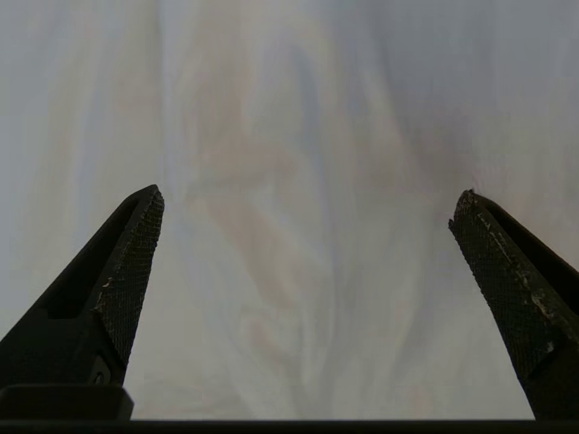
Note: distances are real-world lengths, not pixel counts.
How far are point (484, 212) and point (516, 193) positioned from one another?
66mm

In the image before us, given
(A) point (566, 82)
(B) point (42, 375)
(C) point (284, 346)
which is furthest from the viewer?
(C) point (284, 346)

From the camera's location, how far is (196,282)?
0.191 metres

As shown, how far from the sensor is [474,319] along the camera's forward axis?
178mm

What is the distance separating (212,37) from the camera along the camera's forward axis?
0.174 meters

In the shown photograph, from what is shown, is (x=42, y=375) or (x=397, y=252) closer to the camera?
(x=42, y=375)

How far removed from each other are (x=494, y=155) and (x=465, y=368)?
99 mm

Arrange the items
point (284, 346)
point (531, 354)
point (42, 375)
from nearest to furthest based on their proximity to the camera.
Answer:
point (42, 375) < point (531, 354) < point (284, 346)

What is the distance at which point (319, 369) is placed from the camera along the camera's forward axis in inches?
7.64

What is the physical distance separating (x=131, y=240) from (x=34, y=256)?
0.140 meters

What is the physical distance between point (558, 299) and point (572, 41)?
0.400ft

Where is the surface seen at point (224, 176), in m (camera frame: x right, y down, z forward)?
(-0.031, -0.019, 0.182)

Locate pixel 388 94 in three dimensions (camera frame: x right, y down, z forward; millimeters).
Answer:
(42, -52, 165)

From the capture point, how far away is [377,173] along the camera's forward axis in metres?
0.171

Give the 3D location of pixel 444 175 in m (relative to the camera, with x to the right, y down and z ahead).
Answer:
(0.066, -0.018, 0.167)

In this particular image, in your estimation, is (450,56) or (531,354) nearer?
(531,354)

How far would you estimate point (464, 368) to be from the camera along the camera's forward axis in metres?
0.182

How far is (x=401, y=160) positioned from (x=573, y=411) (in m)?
0.113

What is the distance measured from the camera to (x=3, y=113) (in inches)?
7.67

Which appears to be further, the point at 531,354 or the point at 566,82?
the point at 566,82

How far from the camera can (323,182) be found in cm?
17.5

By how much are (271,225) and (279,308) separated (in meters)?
0.041

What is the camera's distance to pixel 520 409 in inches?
7.06
